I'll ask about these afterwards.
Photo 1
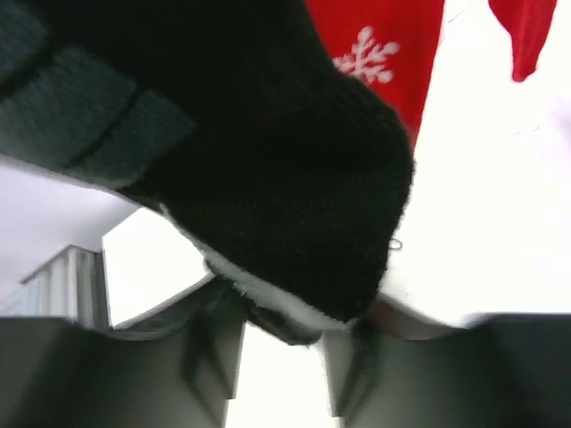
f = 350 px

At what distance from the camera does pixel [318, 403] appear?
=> Maybe 8.9 inches.
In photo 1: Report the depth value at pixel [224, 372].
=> 3.6 inches from the camera.
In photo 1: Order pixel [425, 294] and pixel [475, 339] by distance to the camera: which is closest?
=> Pixel [475, 339] is closer.
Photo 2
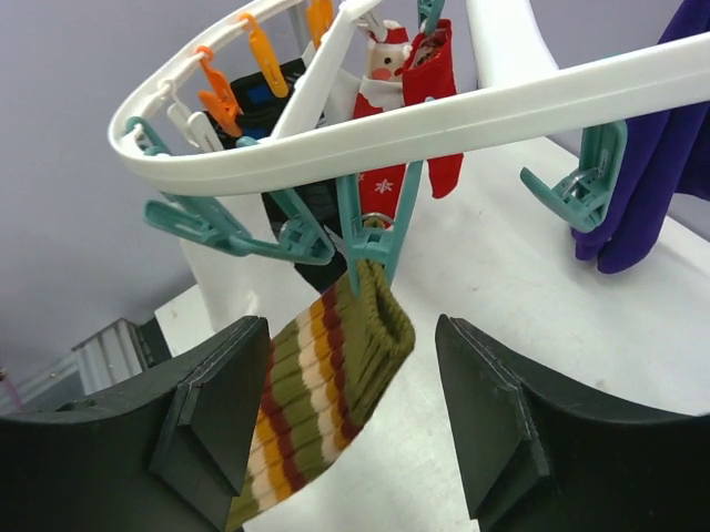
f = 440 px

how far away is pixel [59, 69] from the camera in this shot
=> Roughly 17.1 inches.
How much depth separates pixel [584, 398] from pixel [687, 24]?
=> It's 10.9 inches deeper.
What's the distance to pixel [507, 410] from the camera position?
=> It's 3.3 inches away.
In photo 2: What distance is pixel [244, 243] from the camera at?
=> About 8.2 inches.
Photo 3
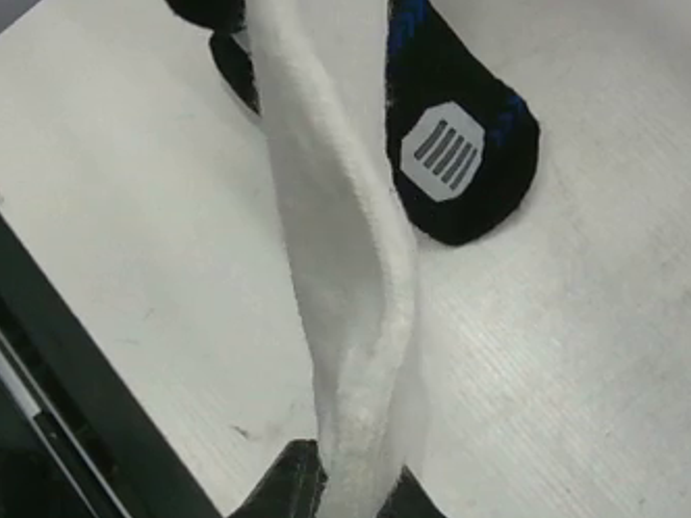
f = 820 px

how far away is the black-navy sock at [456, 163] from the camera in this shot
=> I'd estimate 16.6 inches.
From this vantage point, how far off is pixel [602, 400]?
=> About 16.5 inches from the camera.
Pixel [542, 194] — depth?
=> Its depth is about 18.1 inches.
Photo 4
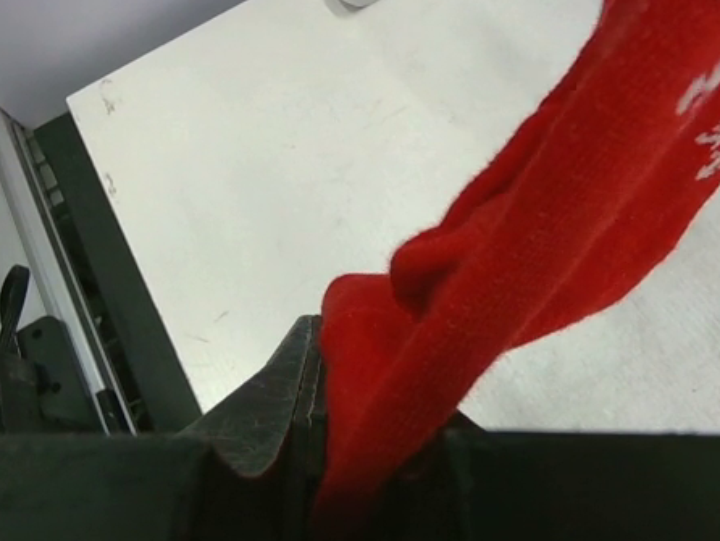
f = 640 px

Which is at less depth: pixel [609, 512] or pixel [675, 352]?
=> Pixel [609, 512] is closer.
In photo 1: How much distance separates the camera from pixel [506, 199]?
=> That's 9.1 inches.
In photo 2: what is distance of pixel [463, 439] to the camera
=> About 4.6 inches from the camera.
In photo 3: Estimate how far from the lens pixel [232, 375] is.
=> Roughly 17.9 inches.
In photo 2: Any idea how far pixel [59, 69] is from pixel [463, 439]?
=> Roughly 20.2 inches in a straight line.
